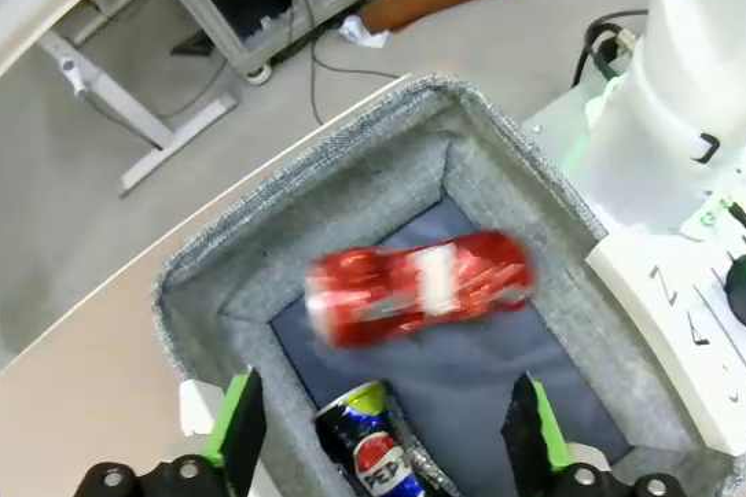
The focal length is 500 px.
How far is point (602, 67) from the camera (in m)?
0.436
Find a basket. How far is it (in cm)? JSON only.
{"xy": [322, 199], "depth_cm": 30.8}
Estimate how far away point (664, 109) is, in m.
0.288
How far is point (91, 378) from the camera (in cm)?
39.2
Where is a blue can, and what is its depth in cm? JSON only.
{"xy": [389, 467], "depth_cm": 26.5}
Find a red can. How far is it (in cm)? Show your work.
Position in the image: (422, 289)
Opposite edges: (307, 310), (529, 254)
Span in pixels = √((529 − 307)² + (310 − 254)²) = 229 px
Real span ≈ 13.2 cm
Depth = focal length × real span / span in pixels = 500 × 13.2 / 229 = 28.8 cm
